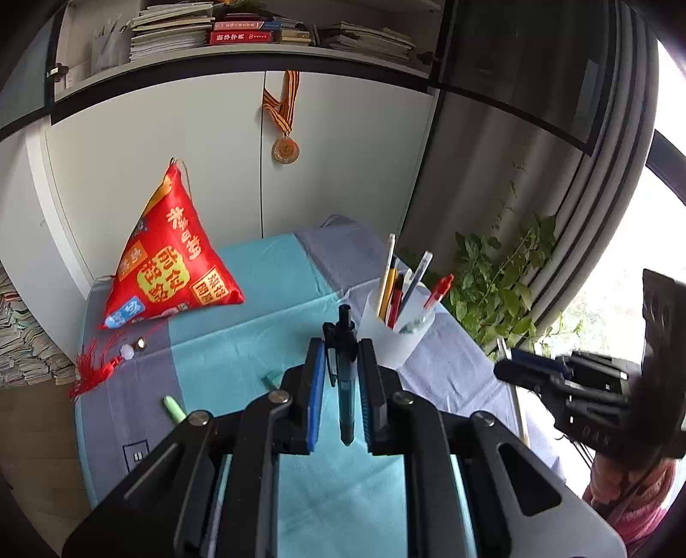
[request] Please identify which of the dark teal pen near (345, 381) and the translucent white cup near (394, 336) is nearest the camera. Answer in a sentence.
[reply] That's the dark teal pen.
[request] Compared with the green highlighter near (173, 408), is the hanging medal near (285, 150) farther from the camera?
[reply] yep
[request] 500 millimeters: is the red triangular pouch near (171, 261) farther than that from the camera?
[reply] nope
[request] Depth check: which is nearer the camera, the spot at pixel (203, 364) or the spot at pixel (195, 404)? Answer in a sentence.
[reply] It looks like the spot at pixel (195, 404) is nearer.
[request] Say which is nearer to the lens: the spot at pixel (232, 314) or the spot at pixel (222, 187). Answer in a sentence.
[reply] The spot at pixel (232, 314) sits closer.
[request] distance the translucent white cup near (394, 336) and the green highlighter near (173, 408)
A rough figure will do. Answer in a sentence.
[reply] I'd say 256 millimeters.
